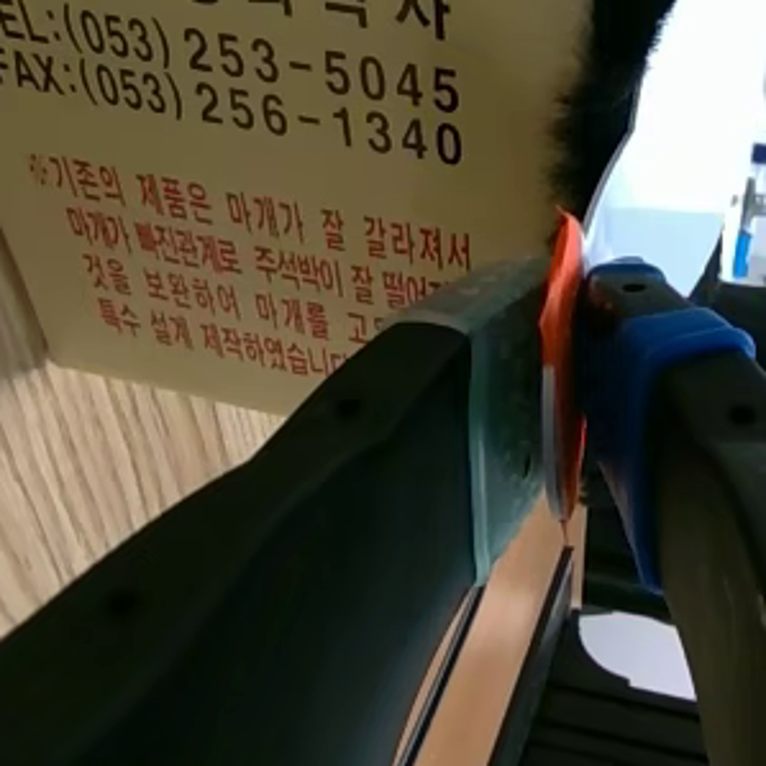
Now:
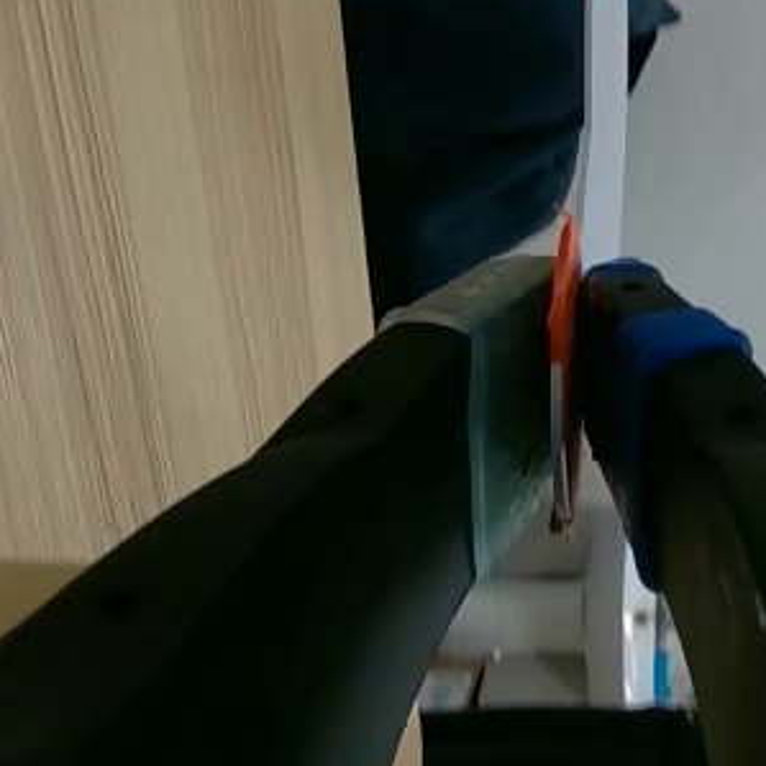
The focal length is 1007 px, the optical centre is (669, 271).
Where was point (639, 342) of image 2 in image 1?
on the gripper
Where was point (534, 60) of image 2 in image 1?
out of view
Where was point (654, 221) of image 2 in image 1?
out of view
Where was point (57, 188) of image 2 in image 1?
out of view
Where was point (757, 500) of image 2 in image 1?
on the gripper
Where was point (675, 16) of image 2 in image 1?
out of view
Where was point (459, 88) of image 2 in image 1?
out of view
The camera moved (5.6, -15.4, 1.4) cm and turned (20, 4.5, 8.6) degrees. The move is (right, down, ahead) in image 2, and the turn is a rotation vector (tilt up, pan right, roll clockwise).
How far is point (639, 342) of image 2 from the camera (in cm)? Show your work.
Same point in image 1: it moves with the camera, so can't triangulate
Depth by eye ≈ 10.3 cm
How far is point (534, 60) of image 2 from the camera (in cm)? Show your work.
Same point in image 1: out of view, so can't triangulate
Depth by eye ≈ 55.3 cm
